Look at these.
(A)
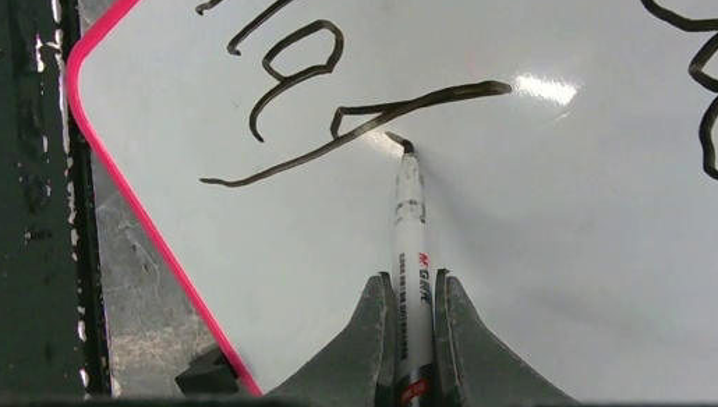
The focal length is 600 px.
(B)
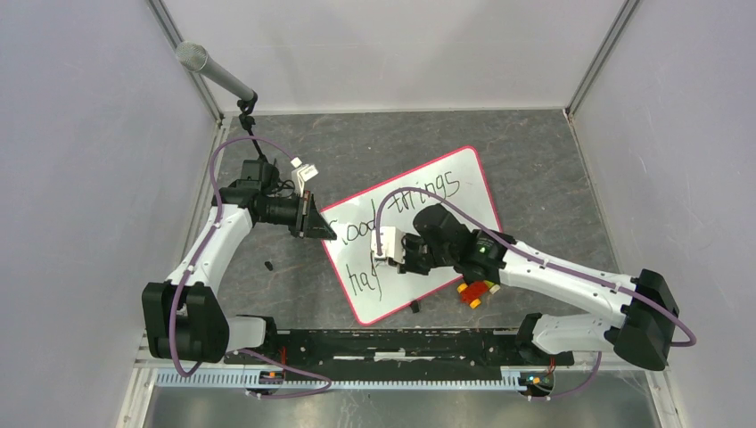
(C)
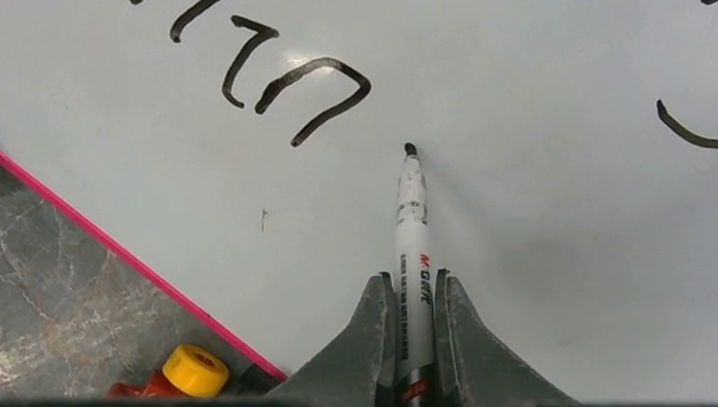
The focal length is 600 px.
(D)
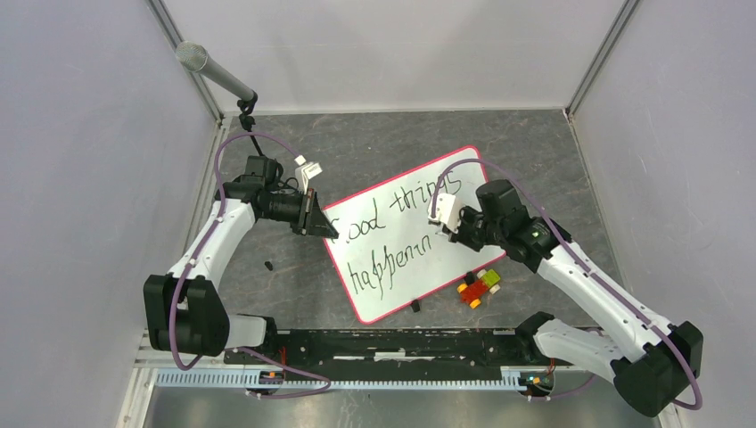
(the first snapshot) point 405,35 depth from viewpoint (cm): 17.5
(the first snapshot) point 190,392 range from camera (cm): 26.2
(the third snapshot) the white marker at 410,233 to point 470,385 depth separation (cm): 7.5
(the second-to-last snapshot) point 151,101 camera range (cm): 21.0
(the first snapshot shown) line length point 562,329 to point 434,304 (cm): 8.5
